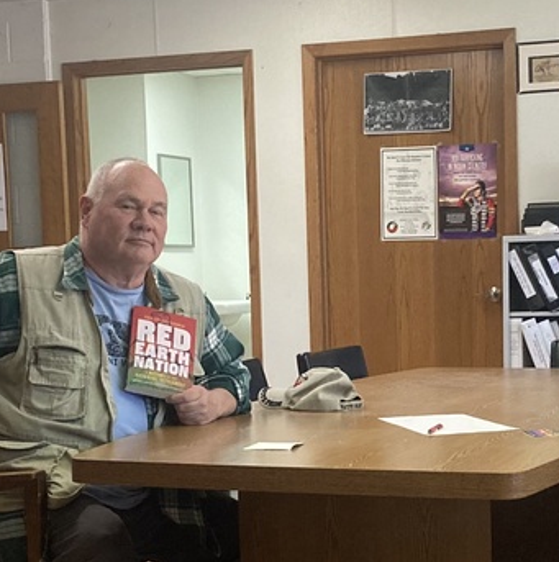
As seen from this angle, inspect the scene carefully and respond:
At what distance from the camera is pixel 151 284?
2862 millimetres

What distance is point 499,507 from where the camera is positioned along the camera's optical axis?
340 centimetres

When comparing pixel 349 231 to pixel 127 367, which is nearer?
pixel 127 367

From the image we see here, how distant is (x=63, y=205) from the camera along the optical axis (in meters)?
6.31

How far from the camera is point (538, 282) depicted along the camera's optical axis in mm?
5215

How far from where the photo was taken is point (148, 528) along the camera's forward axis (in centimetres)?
264

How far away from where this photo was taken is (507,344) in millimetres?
5246

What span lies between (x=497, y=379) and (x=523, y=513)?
0.41 m

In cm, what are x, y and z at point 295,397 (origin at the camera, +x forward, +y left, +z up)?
(289, -4, -28)

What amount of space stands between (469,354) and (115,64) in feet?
7.45

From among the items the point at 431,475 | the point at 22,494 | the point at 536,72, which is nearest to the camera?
the point at 431,475

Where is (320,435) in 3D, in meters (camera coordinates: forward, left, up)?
(2.45, -0.08, -0.31)

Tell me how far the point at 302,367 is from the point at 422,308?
2155 millimetres

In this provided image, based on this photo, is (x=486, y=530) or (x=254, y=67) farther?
(x=254, y=67)

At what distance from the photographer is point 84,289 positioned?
2.72 metres

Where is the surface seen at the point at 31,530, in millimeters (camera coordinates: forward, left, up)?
(2428, 482, -488)

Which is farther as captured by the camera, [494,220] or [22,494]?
[494,220]

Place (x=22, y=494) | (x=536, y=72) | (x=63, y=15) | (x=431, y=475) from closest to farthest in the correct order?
(x=431, y=475), (x=22, y=494), (x=536, y=72), (x=63, y=15)

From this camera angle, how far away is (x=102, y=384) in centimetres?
267

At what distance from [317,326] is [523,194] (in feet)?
3.89

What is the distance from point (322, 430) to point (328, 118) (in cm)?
359

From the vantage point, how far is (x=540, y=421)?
2520mm

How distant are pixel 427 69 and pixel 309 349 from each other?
1440 mm
